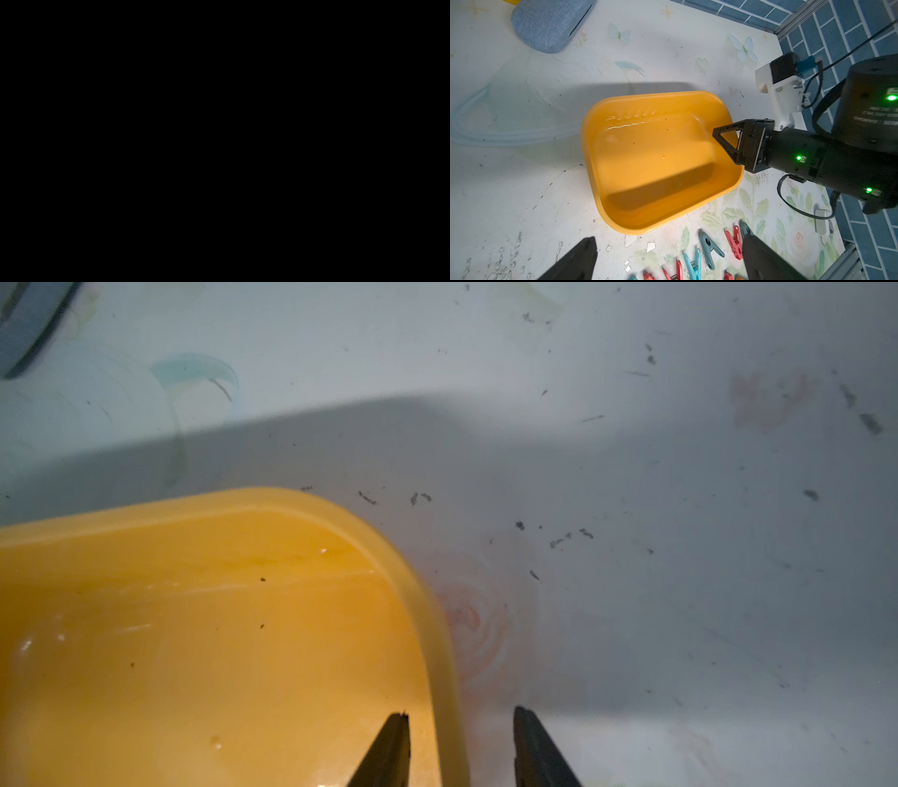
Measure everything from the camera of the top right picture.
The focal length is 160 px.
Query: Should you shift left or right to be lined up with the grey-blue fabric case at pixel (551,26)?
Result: Left
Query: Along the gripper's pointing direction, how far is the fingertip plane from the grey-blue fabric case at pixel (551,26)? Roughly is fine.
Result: Roughly 0.21 m
